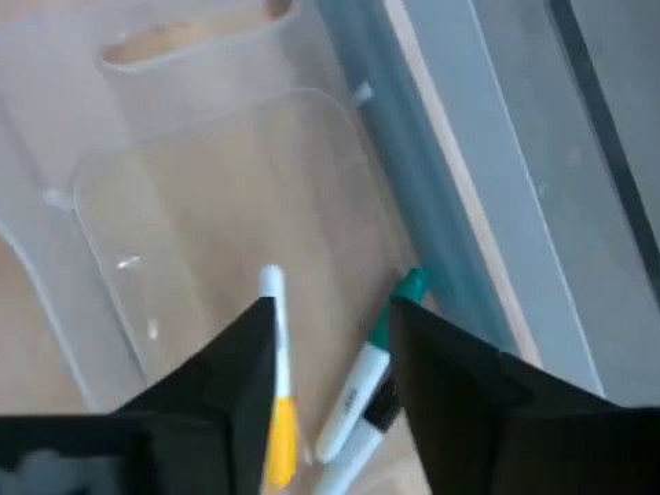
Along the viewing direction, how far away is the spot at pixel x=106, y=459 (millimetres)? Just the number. 34
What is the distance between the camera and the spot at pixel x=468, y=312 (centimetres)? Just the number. 20.8
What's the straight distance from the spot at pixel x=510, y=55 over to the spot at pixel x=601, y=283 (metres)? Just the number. 0.128
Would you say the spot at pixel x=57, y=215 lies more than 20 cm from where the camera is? No
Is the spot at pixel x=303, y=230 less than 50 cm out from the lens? Yes
